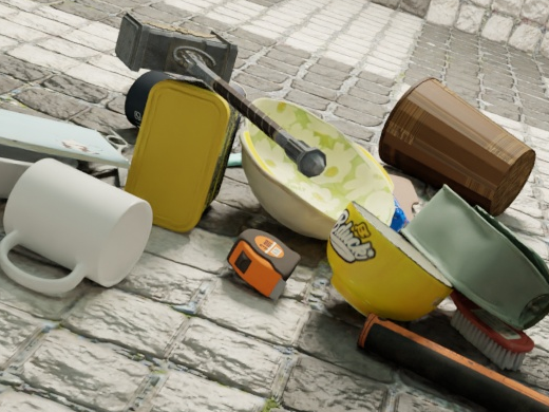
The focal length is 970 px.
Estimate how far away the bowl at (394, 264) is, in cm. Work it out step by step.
Opposite edges: (334, 225), (428, 314)
Physical size ≈ 11.3 cm
Size in pixels = √((428 − 334)² + (314 − 225)²) = 129 px
Depth = focal length × physical size ÷ size in pixels = 970 × 11.3 ÷ 129 = 85.0 cm
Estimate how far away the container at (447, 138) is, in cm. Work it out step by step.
Opposite edges: (391, 109), (519, 194)
Physical size ≈ 19.9 cm
Size in pixels = √((519 − 391)² + (194 − 109)²) = 154 px
Depth = focal length × physical size ÷ size in pixels = 970 × 19.9 ÷ 154 = 125.3 cm
